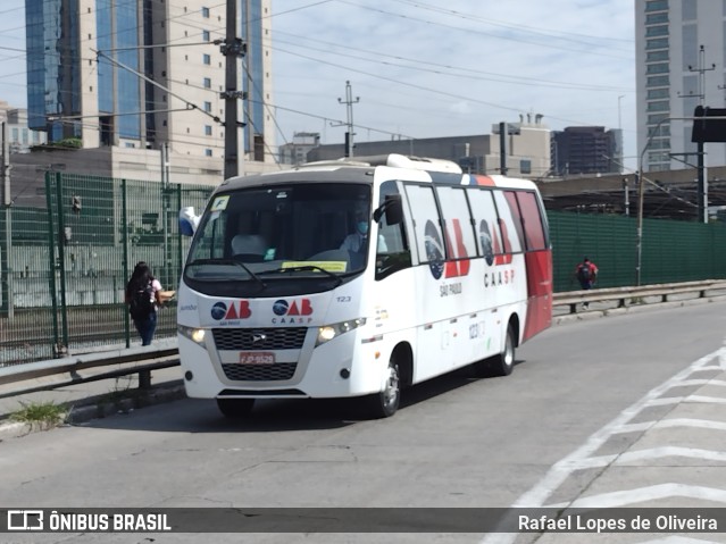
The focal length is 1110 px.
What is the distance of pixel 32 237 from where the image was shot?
16.1 meters

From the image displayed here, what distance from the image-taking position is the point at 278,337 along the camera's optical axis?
11.4 meters

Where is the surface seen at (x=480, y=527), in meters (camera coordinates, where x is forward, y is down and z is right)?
(7.29, 1.67, 0.77)

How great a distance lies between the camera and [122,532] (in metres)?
7.45

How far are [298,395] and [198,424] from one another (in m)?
1.47

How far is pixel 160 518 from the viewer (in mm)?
7761

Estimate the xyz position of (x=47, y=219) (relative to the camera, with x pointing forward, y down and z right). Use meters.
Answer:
(16.37, -0.77, -4.65)

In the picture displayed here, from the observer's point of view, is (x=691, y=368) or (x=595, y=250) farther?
(x=595, y=250)

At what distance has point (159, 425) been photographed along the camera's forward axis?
1228 cm

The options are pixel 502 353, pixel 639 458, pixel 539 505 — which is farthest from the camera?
pixel 502 353

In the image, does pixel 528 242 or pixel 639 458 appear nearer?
pixel 639 458

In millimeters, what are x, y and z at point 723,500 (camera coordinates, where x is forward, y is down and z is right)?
(7896, 1621, 2556)

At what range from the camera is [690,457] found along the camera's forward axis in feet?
31.2

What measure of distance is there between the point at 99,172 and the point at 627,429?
58867 mm

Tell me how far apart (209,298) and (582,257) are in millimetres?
25760

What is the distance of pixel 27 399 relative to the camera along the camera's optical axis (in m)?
13.4

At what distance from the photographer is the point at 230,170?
20.3 meters

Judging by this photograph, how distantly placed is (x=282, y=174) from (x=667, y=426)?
5055 millimetres

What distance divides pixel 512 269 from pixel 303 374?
6299 mm

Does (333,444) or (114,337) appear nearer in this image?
(333,444)

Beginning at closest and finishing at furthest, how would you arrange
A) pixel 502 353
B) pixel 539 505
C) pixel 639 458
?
pixel 539 505 < pixel 639 458 < pixel 502 353

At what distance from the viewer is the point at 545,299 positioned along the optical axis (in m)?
18.9

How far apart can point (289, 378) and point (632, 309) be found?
82.3ft
